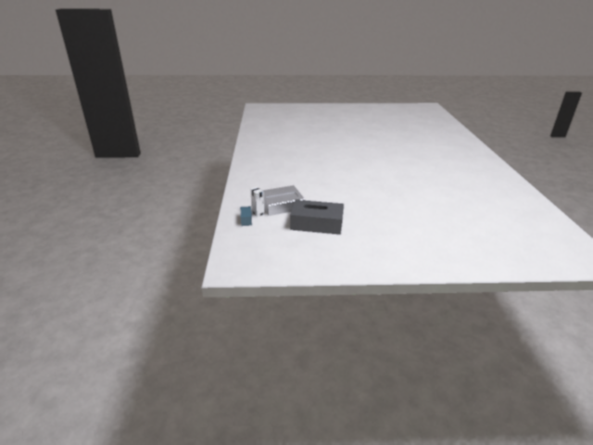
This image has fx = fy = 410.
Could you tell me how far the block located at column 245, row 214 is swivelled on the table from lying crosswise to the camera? 82°
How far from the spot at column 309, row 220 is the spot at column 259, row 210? 0.15 m
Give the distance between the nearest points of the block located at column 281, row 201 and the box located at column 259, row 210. 0.01 m
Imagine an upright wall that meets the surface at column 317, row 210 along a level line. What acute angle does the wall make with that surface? 83°
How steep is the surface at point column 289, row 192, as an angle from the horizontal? 3°
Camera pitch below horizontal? 32°
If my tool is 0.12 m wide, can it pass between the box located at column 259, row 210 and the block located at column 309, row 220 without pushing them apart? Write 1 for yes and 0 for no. 0
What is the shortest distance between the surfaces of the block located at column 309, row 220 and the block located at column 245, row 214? 0.10 m
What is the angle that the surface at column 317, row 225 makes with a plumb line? 0°
